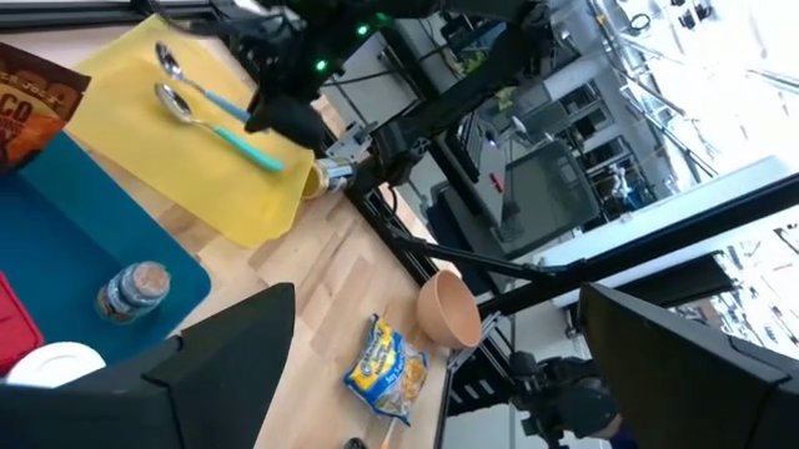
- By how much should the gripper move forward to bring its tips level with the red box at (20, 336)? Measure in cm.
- Roughly 10.4cm.
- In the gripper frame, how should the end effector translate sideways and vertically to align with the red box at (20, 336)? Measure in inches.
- Go 9.3in to the left and 3.4in down.
